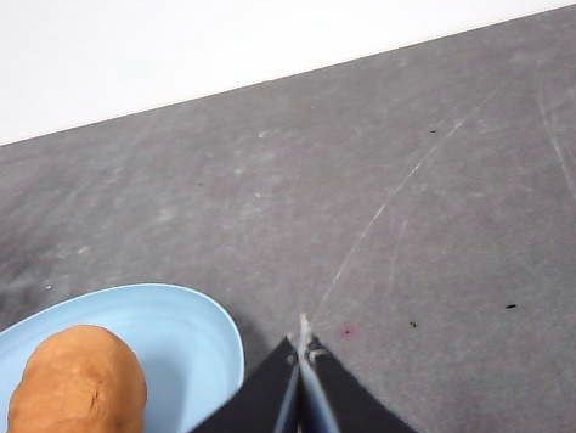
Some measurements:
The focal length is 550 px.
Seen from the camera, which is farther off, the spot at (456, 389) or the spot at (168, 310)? the spot at (168, 310)
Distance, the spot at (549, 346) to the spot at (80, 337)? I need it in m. around 0.23m
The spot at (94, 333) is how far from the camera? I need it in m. around 0.27m
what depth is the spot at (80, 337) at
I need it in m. around 0.27m
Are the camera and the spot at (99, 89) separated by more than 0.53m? yes
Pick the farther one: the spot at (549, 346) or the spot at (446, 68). the spot at (446, 68)
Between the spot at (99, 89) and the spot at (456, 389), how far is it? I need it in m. around 0.69m
